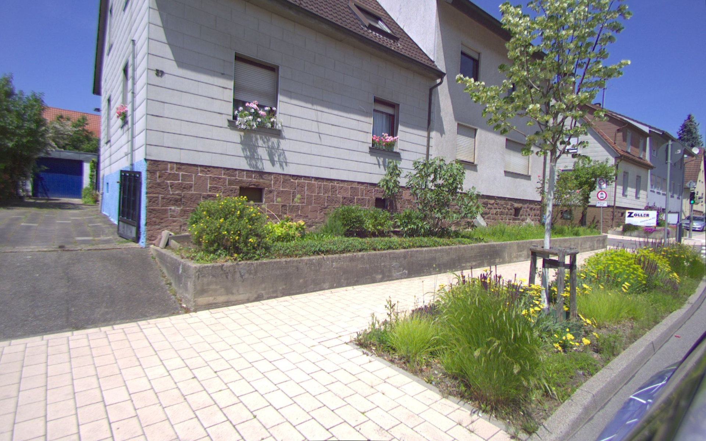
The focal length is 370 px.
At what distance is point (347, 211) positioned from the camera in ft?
27.5

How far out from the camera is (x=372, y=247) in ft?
22.5

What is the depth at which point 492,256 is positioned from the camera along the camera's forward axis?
9308 mm

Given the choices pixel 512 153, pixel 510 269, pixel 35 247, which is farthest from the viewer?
pixel 512 153

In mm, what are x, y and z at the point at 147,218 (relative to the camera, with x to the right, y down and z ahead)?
(-3724, 35, 6775)

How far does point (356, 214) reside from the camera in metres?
8.29

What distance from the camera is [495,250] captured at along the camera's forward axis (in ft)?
30.8

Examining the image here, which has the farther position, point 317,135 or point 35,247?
point 317,135

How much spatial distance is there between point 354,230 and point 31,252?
5.92 metres

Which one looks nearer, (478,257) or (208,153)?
(208,153)

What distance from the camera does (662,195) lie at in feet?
104

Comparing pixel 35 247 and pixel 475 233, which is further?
pixel 475 233

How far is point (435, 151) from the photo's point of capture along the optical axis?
11894mm

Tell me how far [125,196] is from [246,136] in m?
2.67

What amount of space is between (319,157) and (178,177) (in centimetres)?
335

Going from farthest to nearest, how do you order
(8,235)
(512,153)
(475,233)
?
(512,153)
(475,233)
(8,235)

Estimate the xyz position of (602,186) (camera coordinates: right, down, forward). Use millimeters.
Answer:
(14924, -1709, 21467)

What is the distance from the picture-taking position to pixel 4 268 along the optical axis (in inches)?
197

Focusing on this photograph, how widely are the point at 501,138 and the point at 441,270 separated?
868 cm

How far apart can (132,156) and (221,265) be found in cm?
418

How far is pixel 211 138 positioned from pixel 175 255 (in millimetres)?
2878

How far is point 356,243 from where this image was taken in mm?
6618

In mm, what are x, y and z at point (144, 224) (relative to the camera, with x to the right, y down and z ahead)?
(-3792, 151, 6788)
